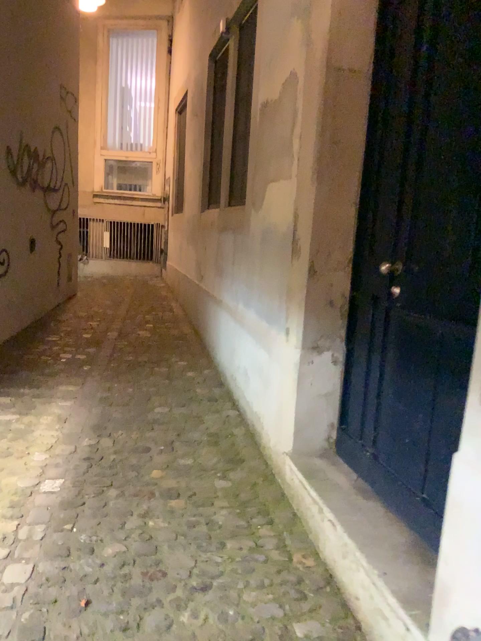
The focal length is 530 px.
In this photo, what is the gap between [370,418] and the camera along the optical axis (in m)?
2.09

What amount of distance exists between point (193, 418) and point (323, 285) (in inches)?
46.7

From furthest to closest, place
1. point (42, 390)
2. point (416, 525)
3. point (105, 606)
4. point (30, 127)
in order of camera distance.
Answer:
point (30, 127) → point (42, 390) → point (416, 525) → point (105, 606)

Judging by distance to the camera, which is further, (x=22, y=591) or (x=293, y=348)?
(x=293, y=348)

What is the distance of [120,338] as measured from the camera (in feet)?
13.8

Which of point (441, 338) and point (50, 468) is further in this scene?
point (50, 468)

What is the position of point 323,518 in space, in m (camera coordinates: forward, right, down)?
(1.88, 0.30, 0.72)

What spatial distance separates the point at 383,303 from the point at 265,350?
77cm

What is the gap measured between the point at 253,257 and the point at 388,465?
55.0 inches

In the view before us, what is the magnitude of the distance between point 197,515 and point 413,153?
1.56 m

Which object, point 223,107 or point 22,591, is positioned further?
point 223,107

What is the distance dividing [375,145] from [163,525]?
1.68m

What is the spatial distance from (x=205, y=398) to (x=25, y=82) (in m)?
2.84

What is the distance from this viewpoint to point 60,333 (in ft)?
13.8

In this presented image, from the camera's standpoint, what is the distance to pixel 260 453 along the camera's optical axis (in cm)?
260

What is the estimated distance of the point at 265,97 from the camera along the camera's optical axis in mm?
2736

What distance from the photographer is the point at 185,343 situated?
4.25m

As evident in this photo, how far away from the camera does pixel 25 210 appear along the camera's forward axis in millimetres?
4215

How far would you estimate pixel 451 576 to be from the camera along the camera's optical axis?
119 cm

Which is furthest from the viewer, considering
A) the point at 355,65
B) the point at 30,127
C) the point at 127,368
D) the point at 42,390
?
the point at 30,127

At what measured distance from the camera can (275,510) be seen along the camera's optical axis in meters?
2.13

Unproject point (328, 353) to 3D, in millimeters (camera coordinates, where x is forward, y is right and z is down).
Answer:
(2240, 374, 167)

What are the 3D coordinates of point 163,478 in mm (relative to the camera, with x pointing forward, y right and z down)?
(2312, -334, 718)
